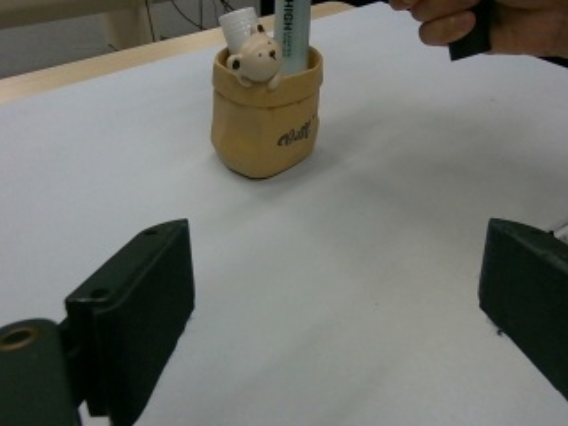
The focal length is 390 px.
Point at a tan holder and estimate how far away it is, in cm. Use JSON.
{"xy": [263, 128], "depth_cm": 26.1}
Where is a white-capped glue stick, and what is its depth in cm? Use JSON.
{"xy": [295, 39], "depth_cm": 26.2}
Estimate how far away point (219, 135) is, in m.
0.280
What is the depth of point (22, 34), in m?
2.019
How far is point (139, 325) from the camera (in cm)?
7.1
